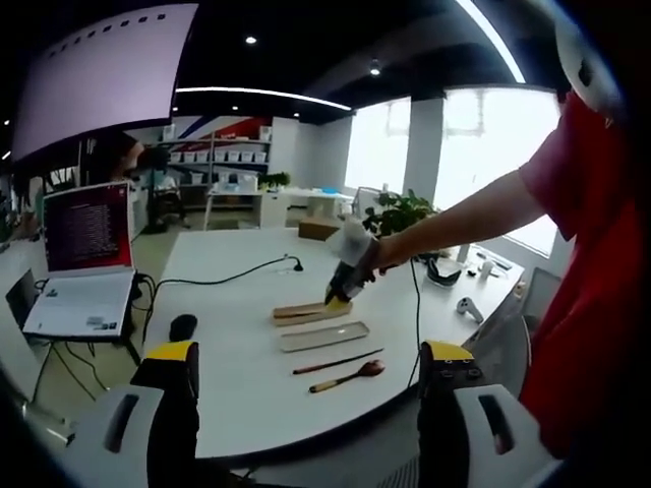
1. Judge whether the white table at 224,275 lies more than 5 ft away from the camera. (yes/no)
no
2. Point 180,133 is how far from the camera? Round it.
15 ft
3. Measure the straight-line distance from point 180,133 to the white table at 224,275. Round it.
20 ft
4. How far back from the lens is point 263,130? Round it.
17 ft
5. Please tell me the depth of point 376,171 as seen from the camera. Round it.
13 ft
6. Taking point 428,83 as the reference, how far behind it is point 284,159 in depth? Round it.
12 ft
